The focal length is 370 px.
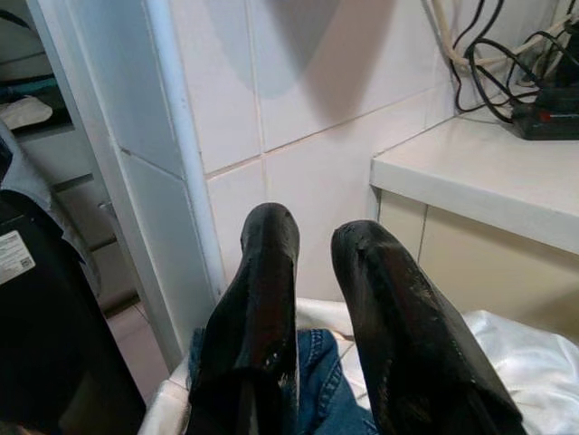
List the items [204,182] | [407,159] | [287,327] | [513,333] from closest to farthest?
[287,327]
[204,182]
[513,333]
[407,159]

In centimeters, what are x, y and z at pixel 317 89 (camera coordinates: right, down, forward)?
(2.5, -10.6, 31.3)

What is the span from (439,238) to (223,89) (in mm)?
292

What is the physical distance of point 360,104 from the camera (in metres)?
0.364

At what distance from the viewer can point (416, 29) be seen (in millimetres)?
385

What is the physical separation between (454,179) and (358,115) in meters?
0.119

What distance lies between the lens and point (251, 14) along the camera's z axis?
0.811ft

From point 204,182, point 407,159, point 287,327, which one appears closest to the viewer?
point 287,327

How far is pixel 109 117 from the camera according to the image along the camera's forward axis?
33.0 cm

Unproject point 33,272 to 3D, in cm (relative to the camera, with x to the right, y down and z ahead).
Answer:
(-28.5, 6.6, 41.0)

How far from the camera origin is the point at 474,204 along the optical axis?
0.360 m

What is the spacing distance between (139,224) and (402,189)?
0.955 ft

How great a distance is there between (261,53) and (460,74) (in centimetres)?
34.1

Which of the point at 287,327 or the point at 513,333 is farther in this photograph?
the point at 513,333

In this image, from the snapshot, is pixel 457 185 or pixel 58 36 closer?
pixel 58 36

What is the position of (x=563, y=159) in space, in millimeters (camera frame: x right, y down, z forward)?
(302, -58, 397)

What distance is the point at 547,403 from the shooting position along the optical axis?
0.975ft

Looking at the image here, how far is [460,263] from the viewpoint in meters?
0.405

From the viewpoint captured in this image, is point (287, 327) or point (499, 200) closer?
point (287, 327)

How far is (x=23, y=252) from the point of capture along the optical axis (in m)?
0.399

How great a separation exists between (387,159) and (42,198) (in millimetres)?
387

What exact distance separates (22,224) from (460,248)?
18.65 inches

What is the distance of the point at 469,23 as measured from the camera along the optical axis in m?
0.445
